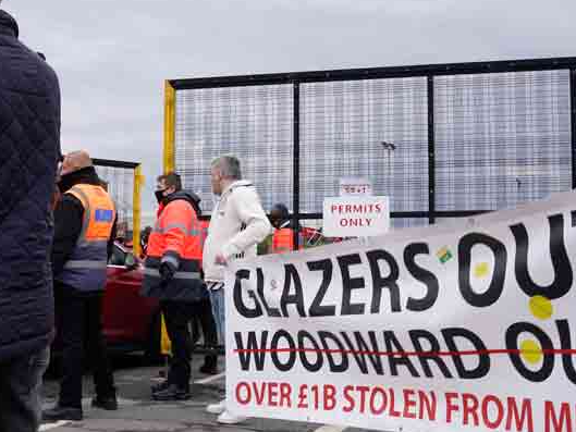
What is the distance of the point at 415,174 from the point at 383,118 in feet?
2.17

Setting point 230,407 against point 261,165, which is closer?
point 230,407

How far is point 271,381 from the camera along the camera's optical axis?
4.95 meters

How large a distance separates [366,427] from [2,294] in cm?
264

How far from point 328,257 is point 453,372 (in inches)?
39.2

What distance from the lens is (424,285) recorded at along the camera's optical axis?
14.2 ft

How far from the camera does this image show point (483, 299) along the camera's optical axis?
13.3 feet

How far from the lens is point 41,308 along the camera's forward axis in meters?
2.39

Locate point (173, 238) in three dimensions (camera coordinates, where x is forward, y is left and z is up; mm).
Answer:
(6929, 877, -175)

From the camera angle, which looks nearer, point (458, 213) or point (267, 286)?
point (267, 286)

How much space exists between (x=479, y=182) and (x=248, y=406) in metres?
4.47

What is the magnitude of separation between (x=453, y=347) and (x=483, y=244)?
489mm

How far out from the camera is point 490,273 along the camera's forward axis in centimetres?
404

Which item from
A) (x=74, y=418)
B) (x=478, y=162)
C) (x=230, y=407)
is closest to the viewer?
(x=230, y=407)

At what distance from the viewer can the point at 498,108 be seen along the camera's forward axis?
887 centimetres

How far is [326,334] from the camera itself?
4730 millimetres

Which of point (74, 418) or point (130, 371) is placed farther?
point (130, 371)

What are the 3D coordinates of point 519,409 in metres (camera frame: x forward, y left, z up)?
(3.88, -0.98, -0.82)

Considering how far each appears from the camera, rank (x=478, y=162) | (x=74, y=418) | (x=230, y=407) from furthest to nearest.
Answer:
(x=478, y=162) → (x=74, y=418) → (x=230, y=407)

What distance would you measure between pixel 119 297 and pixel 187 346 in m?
2.07

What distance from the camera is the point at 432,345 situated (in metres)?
4.23

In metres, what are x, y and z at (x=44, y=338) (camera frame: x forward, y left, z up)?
(2.42, 0.66, -0.33)

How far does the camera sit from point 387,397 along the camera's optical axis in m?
4.43
